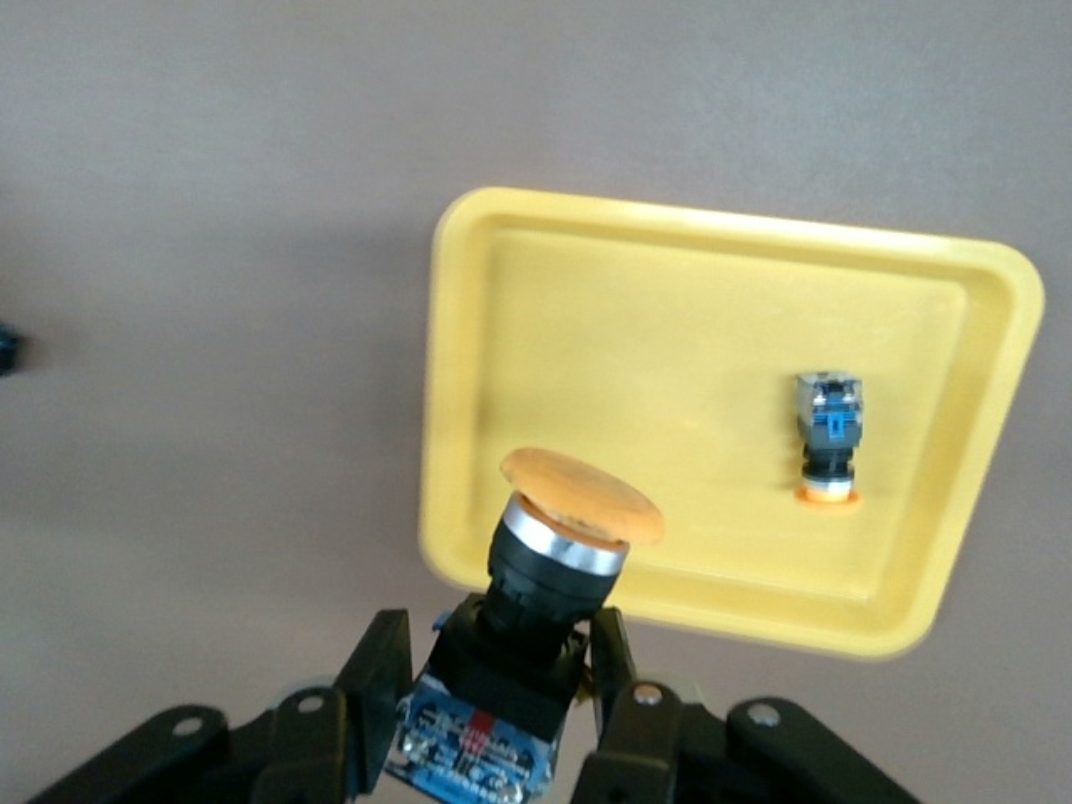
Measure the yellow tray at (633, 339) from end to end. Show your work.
Physical size ≈ 33.1 cm
Endpoints: (428, 393), (990, 456)
Size in the image = √((990 - 428)² + (456 - 393)²) = 566 px
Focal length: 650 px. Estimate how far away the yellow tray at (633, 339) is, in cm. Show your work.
Depth = focal length · physical size / size in the image = 650 · 33.1 / 566 = 38.0 cm
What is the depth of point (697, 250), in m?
0.380
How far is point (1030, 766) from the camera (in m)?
0.447
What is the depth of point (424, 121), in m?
0.385
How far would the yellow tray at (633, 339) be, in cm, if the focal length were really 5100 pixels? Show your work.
Depth = focal length · physical size / size in the image = 5100 · 33.1 / 566 = 298.3 cm
